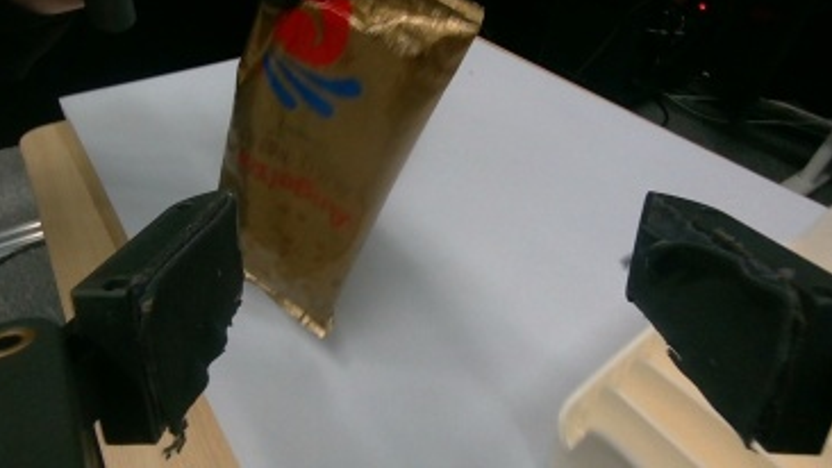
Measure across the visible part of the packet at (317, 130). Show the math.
Actual span ≈ 8.1 cm
Edges: (236, 91), (398, 170)
Span in pixels = √((398 − 236)² + (170 − 91)²) = 180 px
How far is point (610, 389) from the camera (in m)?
0.223
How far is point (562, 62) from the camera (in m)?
1.697
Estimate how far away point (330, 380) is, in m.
0.286
